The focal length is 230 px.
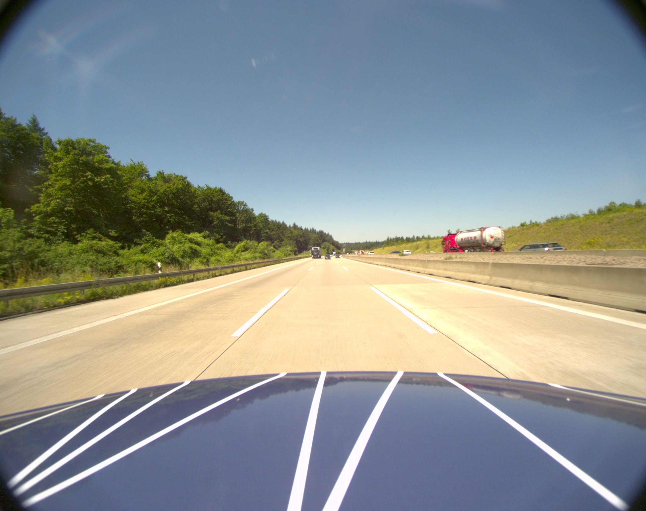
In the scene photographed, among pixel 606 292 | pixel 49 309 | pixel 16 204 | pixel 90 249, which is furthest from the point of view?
pixel 16 204

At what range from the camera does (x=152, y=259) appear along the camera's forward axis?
52.9 feet

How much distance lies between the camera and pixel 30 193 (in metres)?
27.0

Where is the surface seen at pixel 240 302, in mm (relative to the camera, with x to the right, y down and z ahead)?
(-3084, 1621, 8313)

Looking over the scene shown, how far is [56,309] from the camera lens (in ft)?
24.2

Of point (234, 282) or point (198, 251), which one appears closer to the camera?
point (234, 282)

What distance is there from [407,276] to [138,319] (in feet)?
45.0

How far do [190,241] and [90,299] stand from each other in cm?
2364

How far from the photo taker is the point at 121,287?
10.0 metres

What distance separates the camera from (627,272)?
540 centimetres

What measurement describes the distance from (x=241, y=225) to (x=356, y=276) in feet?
198

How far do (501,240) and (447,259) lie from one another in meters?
17.0

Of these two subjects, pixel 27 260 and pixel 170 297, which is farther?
pixel 27 260

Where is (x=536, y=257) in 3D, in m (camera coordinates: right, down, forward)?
(10.09, -0.01, 10.79)

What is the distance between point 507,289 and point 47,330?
14420mm

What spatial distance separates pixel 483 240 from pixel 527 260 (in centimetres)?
2304

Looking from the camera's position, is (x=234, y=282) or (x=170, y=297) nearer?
(x=170, y=297)

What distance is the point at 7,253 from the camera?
33.2 ft

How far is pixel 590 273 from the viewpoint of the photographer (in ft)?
20.3

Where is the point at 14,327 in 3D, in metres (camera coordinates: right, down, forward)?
(-8.18, 1.82, 5.99)

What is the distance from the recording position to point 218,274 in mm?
18878

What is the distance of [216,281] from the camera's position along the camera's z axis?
1557 centimetres

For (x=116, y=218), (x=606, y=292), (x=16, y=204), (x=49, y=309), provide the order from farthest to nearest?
(x=116, y=218) → (x=16, y=204) → (x=49, y=309) → (x=606, y=292)
